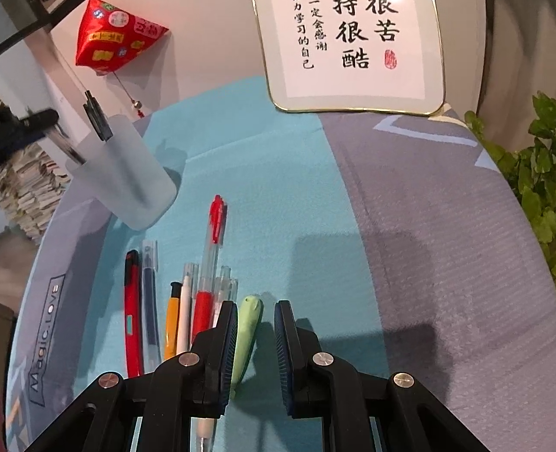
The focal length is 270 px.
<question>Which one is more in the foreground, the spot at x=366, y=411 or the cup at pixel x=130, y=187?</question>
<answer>the spot at x=366, y=411</answer>
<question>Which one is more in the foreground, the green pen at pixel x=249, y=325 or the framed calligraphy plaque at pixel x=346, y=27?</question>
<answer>the green pen</answer>
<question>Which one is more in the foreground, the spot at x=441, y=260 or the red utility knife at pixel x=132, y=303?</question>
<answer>the spot at x=441, y=260</answer>
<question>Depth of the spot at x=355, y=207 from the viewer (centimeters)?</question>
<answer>19 cm</answer>
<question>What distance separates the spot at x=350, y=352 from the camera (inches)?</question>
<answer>5 in</answer>
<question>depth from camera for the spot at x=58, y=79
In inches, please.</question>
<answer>17 in</answer>
